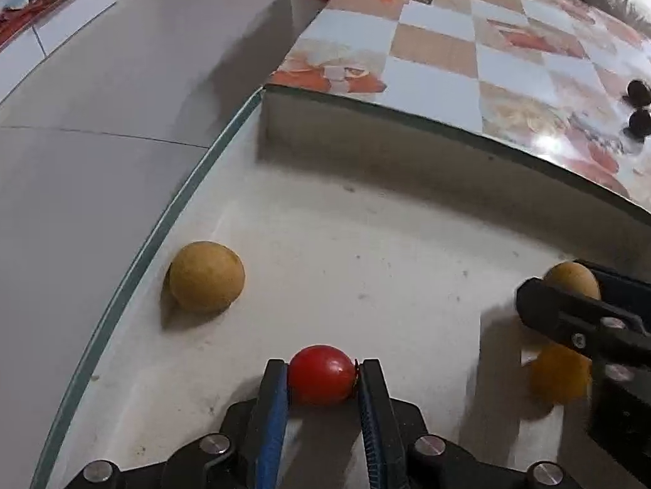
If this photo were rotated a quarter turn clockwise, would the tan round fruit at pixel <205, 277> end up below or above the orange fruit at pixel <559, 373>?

above

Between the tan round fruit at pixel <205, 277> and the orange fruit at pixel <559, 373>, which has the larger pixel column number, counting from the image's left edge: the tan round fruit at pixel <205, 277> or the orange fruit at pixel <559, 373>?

the orange fruit

